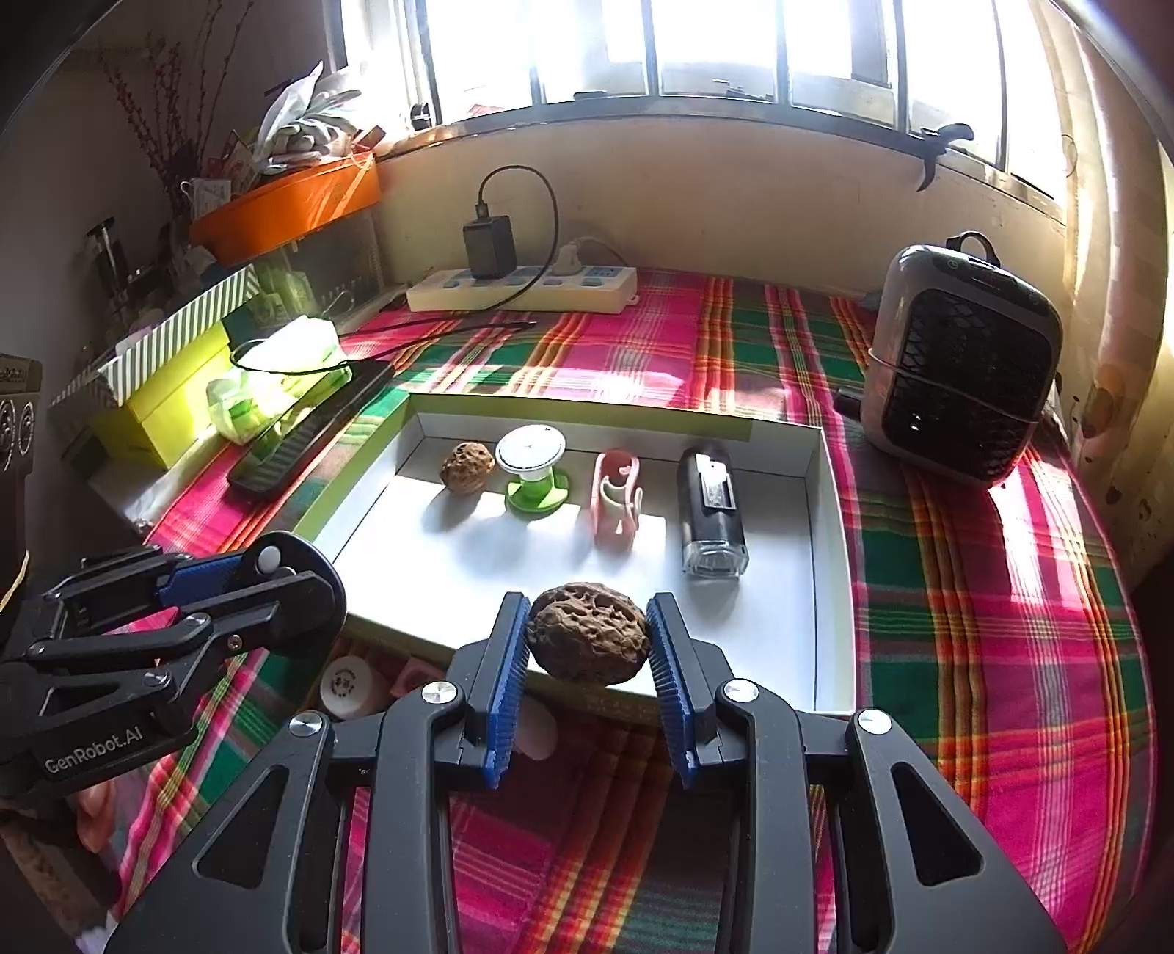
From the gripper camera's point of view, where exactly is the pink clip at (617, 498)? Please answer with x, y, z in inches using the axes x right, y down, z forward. (0.6, 0.1, 8.4)
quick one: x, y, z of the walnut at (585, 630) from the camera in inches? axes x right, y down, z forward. (0.0, 1.2, 3.9)
